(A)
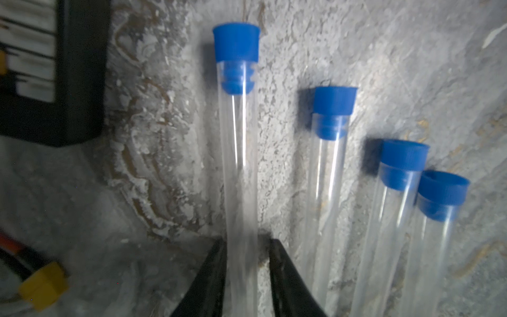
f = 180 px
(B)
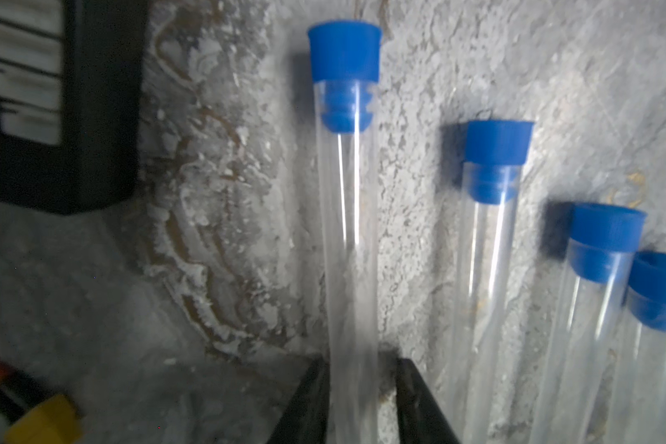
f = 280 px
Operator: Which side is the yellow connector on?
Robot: Left
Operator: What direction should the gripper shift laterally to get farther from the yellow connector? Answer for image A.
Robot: Right
